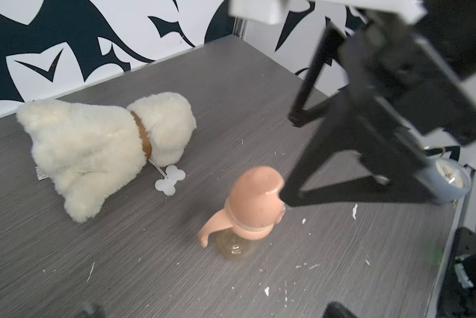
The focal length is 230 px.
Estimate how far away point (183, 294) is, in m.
0.301
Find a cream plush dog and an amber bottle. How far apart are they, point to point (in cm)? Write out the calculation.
Cream plush dog: at (102, 146), depth ≈ 29.5 cm
Amber bottle: at (235, 249), depth ≈ 34.2 cm
Offset in the image plane ≈ 22.3 cm
Depth offset = 34.2 - 29.5 = 4.7 cm
Total distance = √(offset in the image plane² + depth offset²) = √(22.3² + 4.7²) = 22.8 cm
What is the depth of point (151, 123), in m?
0.328
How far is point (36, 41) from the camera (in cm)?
40.9
